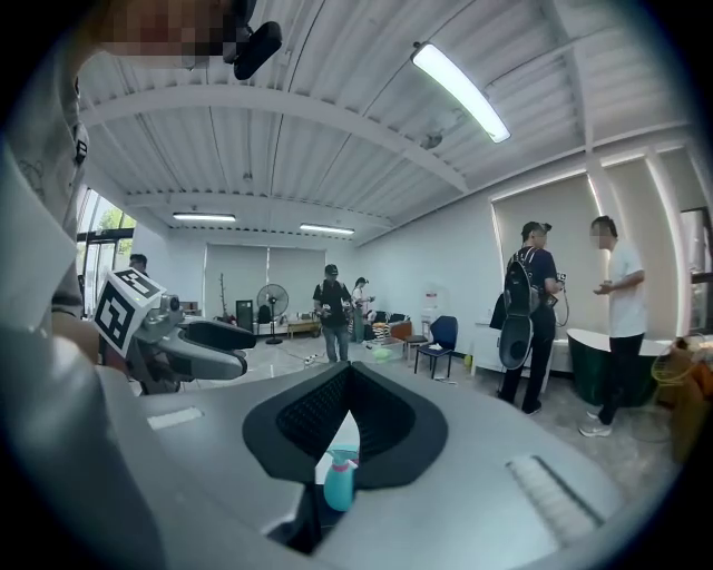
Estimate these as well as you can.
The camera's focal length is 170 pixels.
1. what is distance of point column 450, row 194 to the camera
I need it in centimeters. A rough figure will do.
238 centimeters
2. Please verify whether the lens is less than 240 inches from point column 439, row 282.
yes
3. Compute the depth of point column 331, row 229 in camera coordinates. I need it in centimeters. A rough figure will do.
339 centimeters
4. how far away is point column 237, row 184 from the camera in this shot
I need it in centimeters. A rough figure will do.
204 centimeters
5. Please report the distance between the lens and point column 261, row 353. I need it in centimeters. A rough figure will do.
292 centimeters
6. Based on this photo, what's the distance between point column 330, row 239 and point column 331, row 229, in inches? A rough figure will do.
60 inches
